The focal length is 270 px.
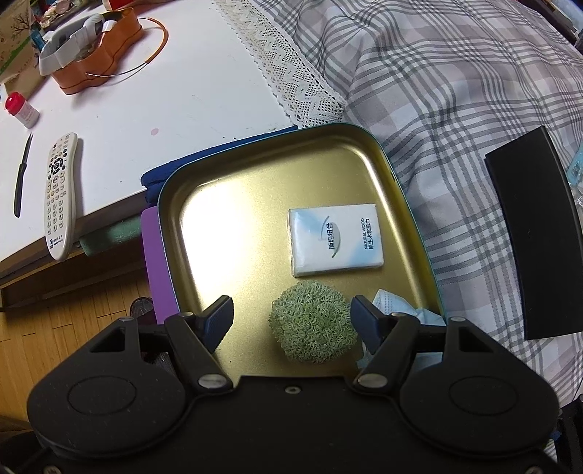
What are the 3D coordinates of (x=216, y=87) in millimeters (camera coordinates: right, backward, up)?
(-97, -292, 186)

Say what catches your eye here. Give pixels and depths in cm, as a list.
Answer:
- fuzzy green scrubber ball [313, 323]: 17.6 cm
- gold-lined metal tin tray [204, 226]: 23.6 cm

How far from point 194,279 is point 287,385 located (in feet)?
0.604

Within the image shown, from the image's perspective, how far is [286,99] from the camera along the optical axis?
11.08 inches

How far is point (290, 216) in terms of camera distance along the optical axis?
213 mm

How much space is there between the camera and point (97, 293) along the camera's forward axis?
0.493 m

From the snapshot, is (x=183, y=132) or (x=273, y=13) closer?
(x=183, y=132)

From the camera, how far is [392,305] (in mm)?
207

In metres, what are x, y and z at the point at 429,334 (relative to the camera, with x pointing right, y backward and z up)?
(0.048, -0.083, -0.035)

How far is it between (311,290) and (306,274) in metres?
0.031

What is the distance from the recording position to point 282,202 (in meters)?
0.243

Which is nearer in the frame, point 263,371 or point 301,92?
point 263,371

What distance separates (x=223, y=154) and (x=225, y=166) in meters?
0.013

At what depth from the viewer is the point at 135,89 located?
29.2 centimetres

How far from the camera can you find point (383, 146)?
0.734ft

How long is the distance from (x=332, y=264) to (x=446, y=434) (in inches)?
6.60

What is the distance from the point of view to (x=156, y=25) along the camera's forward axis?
1.074 feet

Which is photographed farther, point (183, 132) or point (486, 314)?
point (183, 132)
